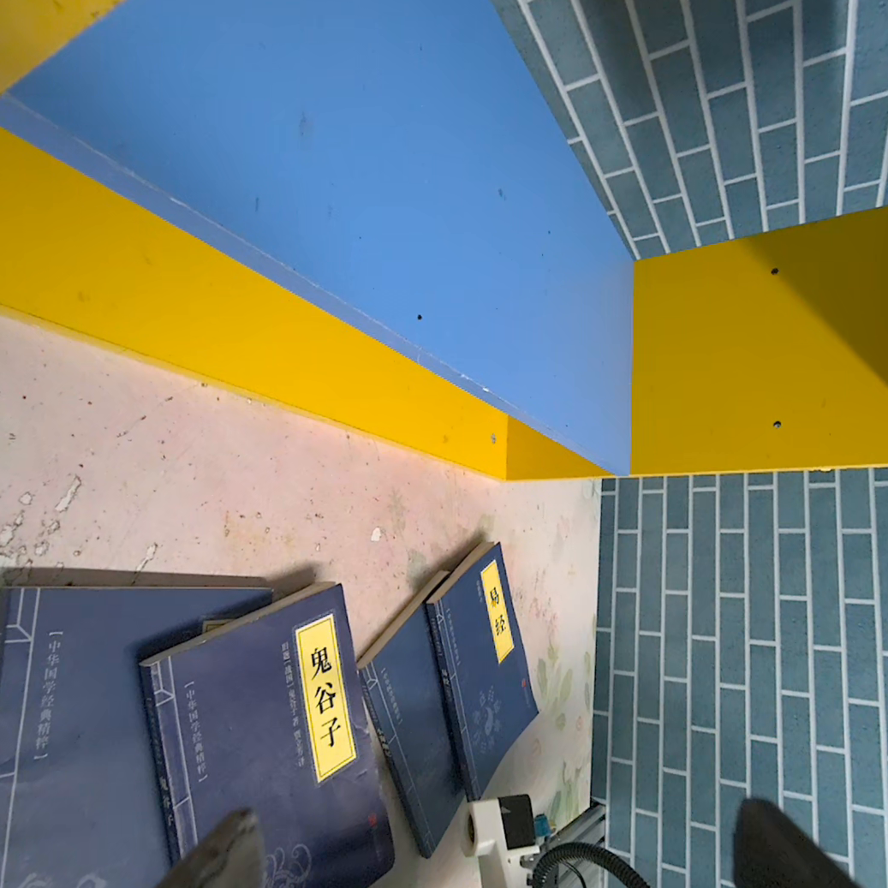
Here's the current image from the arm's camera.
(1) If the next step is backing off from the thin navy book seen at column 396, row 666, which way, right or left in the camera image, should the gripper head?
a) right
b) left
Solution: a) right
(2) Which direction, right or left, do you sweep the thin navy book to get it closer to the gripper, as the camera sees it?
a) left
b) right
Solution: b) right
